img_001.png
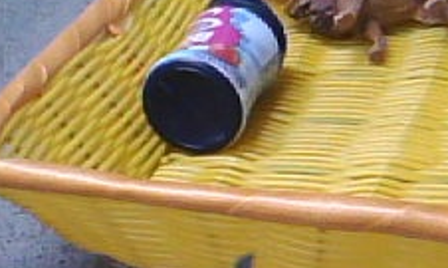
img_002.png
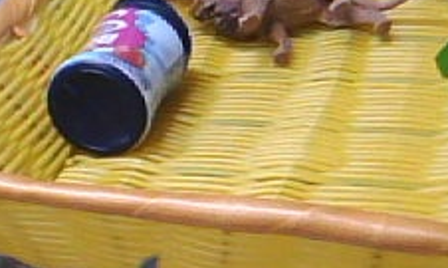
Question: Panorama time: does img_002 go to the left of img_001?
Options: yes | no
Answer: no

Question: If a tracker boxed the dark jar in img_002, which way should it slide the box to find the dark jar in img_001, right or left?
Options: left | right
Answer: right

